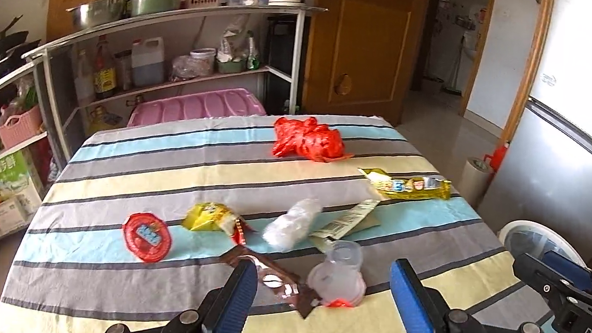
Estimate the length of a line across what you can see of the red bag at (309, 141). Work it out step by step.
Real span ~ 5.6 cm
Edges: (308, 159), (311, 116)
Span in the image = sqrt((311 - 308)**2 + (159 - 116)**2) = 43 px
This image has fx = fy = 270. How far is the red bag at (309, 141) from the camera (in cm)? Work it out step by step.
Depth = focal length * real span / span in the image = 270 * 5.6 / 43 = 35.2 cm
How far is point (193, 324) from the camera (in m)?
0.068
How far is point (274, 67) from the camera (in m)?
1.215
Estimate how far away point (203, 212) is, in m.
0.226
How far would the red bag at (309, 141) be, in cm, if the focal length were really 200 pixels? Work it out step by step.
Depth = focal length * real span / span in the image = 200 * 5.6 / 43 = 26.0 cm
